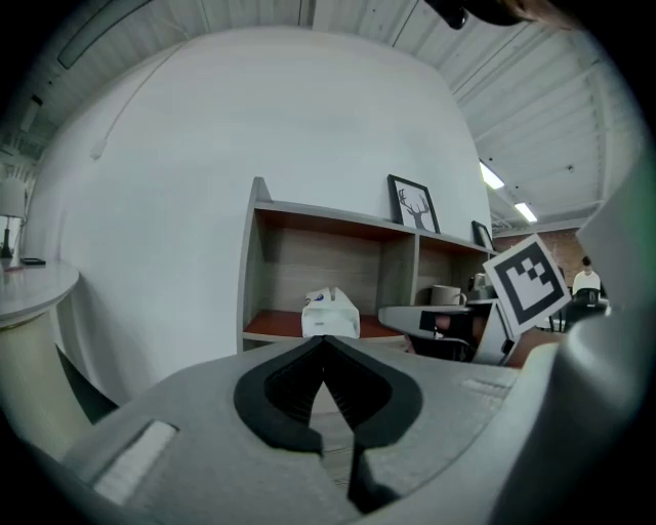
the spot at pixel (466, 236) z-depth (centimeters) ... 48.5
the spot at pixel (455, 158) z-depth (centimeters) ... 49.9
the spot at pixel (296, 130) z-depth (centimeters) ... 37.2
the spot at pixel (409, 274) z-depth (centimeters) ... 28.9
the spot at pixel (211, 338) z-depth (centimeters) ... 32.0
